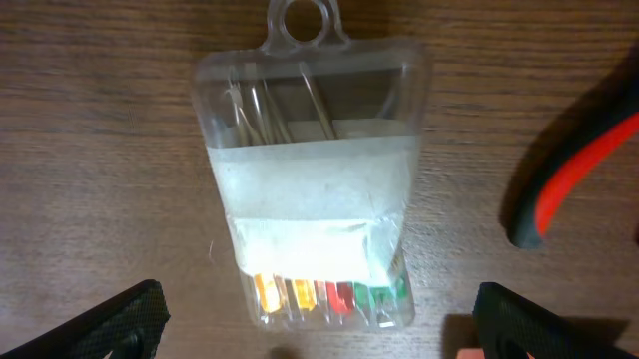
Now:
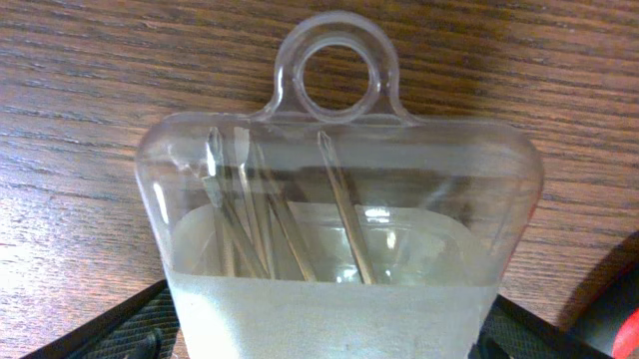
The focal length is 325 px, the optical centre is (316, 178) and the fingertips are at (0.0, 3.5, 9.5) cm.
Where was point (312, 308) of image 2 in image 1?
[301, 160]
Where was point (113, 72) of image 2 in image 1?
[163, 42]
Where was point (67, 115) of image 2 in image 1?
[134, 75]
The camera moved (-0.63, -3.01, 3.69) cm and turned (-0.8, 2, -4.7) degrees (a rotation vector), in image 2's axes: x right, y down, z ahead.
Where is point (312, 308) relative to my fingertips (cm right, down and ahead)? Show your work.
Match in image 1: (301, 160)
Lens distortion: small
With the camera's turn undone = (301, 160) rotated by (0.8, -2, 4.7) degrees = (291, 154)
Parallax in y = 154 - 308 = -154 px
Pixels from centre = 154 - 178 = -24 px
Depth = (focal length × move down - pixels from centre × move ahead) / parallax = (325 × (-3.01) - (-24) × 3.69) / (-154) = (-978.25 - (-88.56)) / (-154) = -889.69 / (-154) = 5.8 cm
Right of the camera = (x - centre x) × depth / focal length = (312 - 316) × 5.8 / 325 = -0.1 cm
Down from the camera = (y - centre y) × depth / focal length = (308 - 178) × 5.8 / 325 = 2.3 cm
From the fingertips = (right, down, depth) - fingertips = (-0.1, 2.3, 5.8) - (0.0, 3.5, 9.5) = (-0.1, -1.2, -3.7) cm
Is that point where the fingertips would close? no
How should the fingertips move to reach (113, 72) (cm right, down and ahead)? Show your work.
Match in image 1: (163, 42)
Lens distortion: small
With the camera's turn undone = (163, 42) rotated by (0.8, -2, 4.7) degrees = (160, 21)
Parallax in y = 21 - 72 = -51 px
Pixels from centre = 21 - 178 = -157 px
Depth = (focal length × move down - pixels from centre × move ahead) / parallax = (325 × (-3.01) - (-157) × 3.69) / (-51) = (-978.25 - (-579.33)) / (-51) = -398.92 / (-51) = 7.8 cm
Right of the camera = (x - centre x) × depth / focal length = (113 - 316) × 7.8 / 325 = -4.9 cm
Down from the camera = (y - centre y) × depth / focal length = (72 - 178) × 7.8 / 325 = -2.5 cm
From the fingertips = (right, down, depth) - fingertips = (-4.9, -2.5, 7.8) - (0.0, 3.5, 9.5) = (-4.9, -6.0, -1.7) cm
Is that point where the fingertips would close? no
